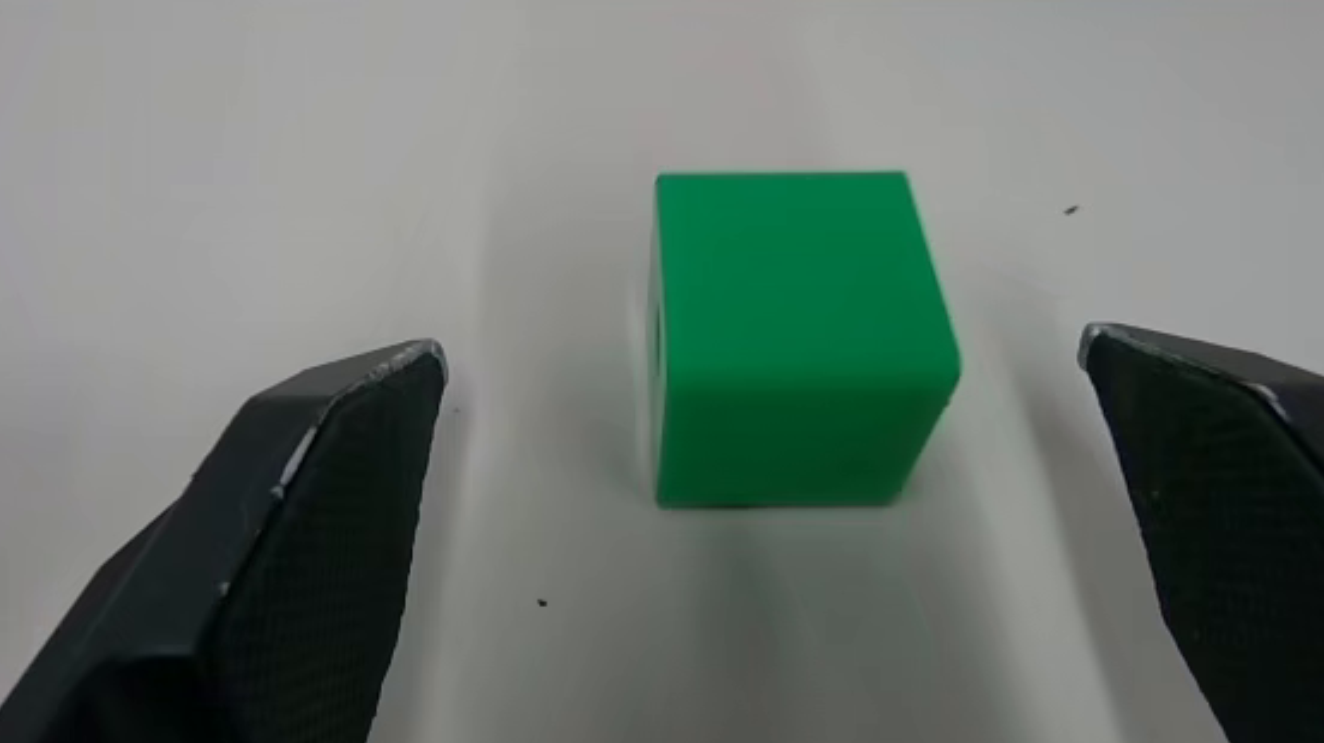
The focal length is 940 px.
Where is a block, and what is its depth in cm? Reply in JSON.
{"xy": [802, 336], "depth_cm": 9.1}
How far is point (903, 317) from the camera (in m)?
0.094
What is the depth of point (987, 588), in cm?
10.9
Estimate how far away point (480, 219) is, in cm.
13.7
